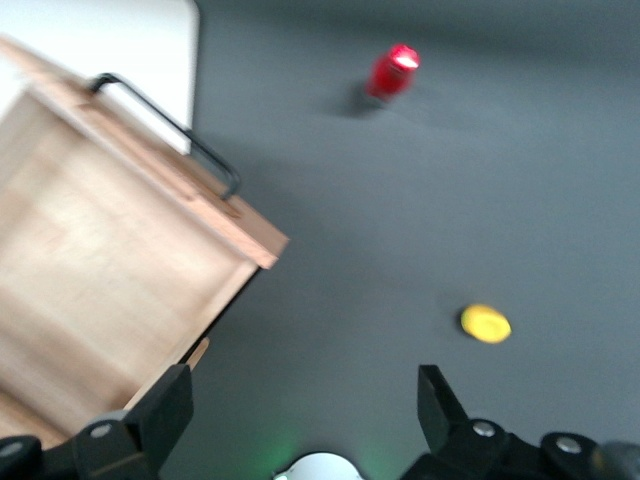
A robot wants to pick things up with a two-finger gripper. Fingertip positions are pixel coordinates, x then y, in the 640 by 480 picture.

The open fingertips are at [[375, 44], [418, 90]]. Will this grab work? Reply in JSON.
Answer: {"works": true}

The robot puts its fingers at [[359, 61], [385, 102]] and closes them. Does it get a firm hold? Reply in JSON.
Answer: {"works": false, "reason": "misses"}

